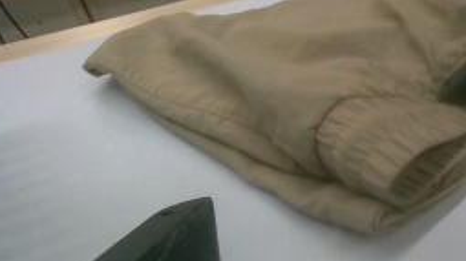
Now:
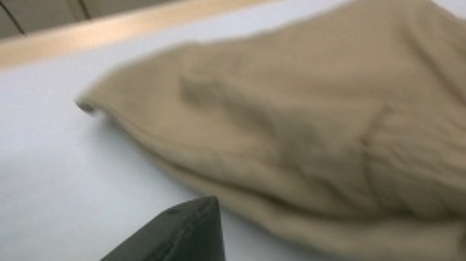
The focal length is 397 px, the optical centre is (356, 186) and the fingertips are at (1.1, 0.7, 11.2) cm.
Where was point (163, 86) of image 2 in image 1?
[158, 49]
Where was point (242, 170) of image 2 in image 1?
[223, 129]
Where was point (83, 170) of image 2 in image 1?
[89, 124]
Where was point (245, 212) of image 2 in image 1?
[225, 160]
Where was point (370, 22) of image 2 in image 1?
out of view
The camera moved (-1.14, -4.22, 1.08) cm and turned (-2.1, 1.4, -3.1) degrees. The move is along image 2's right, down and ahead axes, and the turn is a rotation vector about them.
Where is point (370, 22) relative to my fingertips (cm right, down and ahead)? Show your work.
Same point in image 1: out of view, so can't triangulate
Depth by eye ≈ 30.7 cm
Right of the camera = (x - centre x) * depth / focal length = (370 - 356) * 30.7 / 397 = 1.1 cm
Down from the camera = (y - centre y) * depth / focal length = (22 - 186) * 30.7 / 397 = -12.7 cm
From the fingertips = (right, down, depth) - fingertips = (1.1, -12.7, 30.7) - (1.1, 0.7, 11.2) = (0.0, -13.4, 19.5) cm
Between the fingers? no
